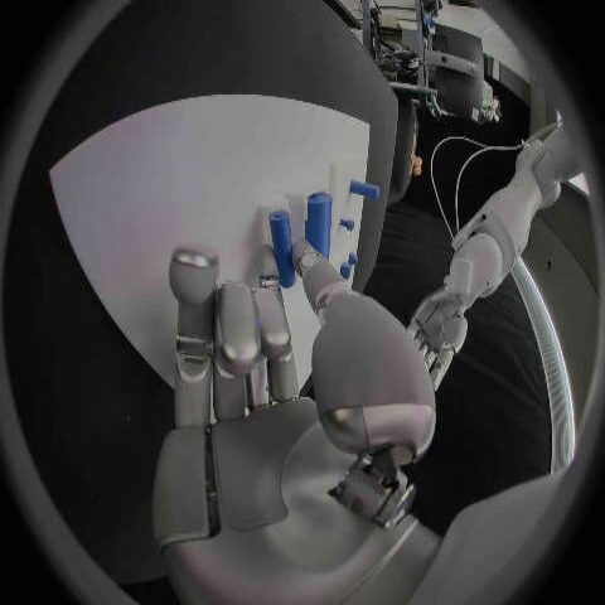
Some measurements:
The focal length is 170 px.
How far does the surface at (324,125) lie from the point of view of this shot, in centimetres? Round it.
14

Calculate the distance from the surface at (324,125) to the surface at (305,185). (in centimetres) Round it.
6

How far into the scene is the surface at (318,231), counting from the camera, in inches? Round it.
6

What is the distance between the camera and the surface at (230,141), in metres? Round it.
0.08

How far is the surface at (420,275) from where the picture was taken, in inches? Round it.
50

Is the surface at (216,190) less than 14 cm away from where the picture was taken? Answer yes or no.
yes

